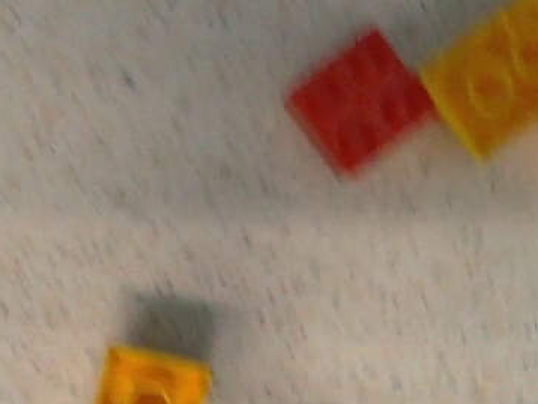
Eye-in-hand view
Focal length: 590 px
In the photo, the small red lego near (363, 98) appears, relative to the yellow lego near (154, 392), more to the right.
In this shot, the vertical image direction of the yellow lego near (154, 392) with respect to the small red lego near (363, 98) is down.
